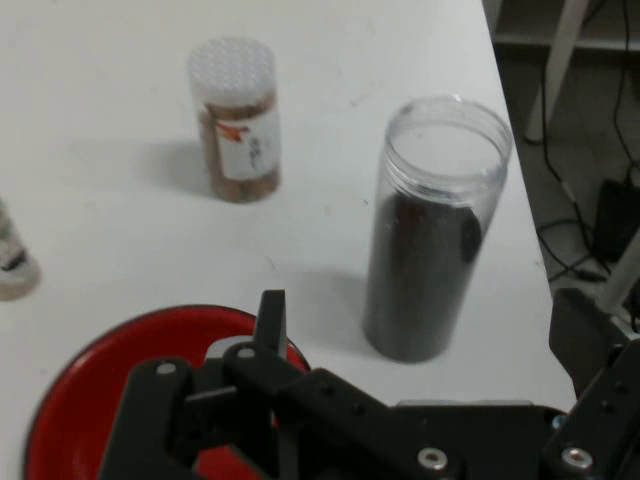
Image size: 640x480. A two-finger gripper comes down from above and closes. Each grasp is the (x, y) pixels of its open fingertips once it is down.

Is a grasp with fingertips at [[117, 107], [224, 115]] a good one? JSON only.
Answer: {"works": false, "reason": "finger_hits_object"}

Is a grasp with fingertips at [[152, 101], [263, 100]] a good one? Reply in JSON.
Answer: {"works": false, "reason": "finger_hits_object"}

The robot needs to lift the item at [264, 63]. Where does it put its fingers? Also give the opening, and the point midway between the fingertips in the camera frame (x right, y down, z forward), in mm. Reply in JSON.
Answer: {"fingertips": [[179, 102], [290, 91]], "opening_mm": 83, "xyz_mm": [-64, -107, 455]}

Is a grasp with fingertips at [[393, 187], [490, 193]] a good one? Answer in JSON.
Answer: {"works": false, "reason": "too_narrow"}

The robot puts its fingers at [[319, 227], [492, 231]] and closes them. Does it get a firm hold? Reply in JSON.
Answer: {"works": false, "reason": "slips"}

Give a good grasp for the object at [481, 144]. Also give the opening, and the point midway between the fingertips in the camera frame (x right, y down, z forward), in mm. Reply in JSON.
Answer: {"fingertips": [[360, 171], [520, 202]], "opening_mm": 84, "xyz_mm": [62, -28, 319]}

